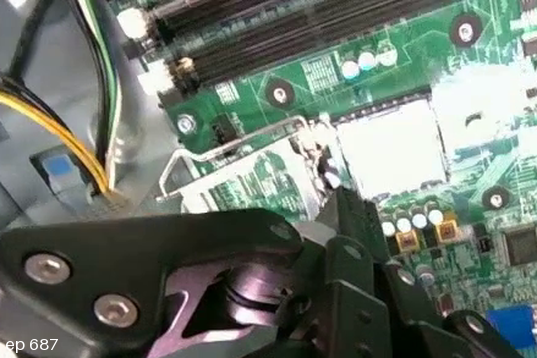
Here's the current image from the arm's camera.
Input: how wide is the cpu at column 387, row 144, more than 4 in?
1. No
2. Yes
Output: 1
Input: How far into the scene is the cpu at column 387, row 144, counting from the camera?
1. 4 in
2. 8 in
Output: 2
